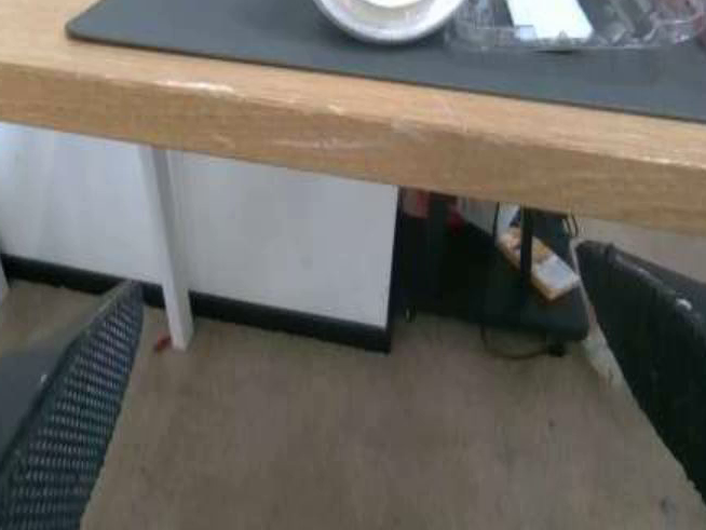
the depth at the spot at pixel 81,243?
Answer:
Approximately 109.2 centimeters.
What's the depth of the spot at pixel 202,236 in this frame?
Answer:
Approximately 106.4 centimeters.
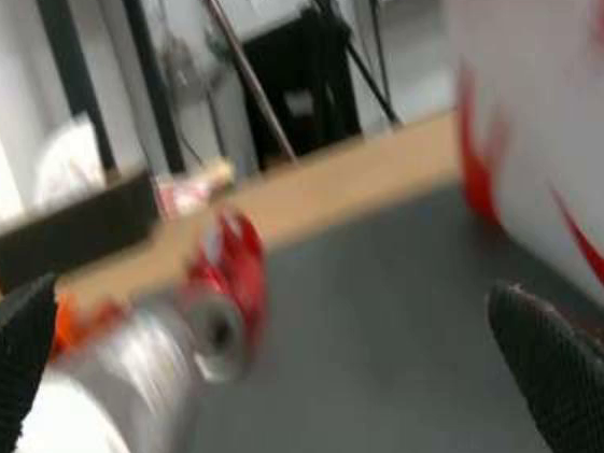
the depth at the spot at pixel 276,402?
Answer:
Approximately 32.2 centimeters.
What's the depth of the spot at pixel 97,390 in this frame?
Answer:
Approximately 22.0 centimeters.
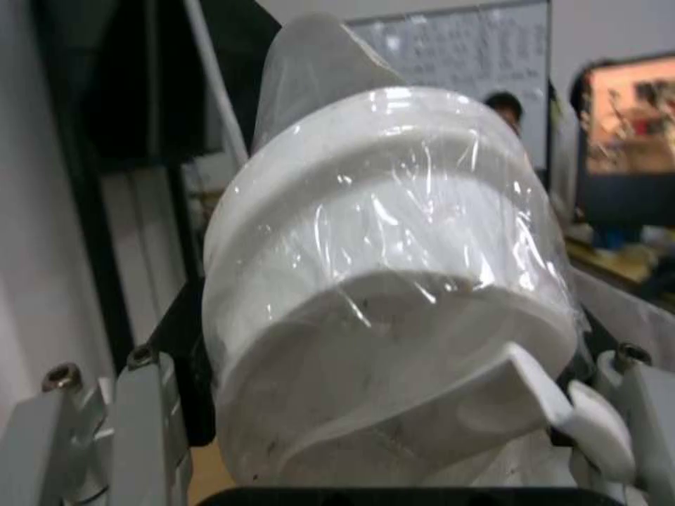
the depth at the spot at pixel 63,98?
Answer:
Approximately 66.7 centimeters.
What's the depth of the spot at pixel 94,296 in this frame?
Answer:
Approximately 82.7 centimeters.
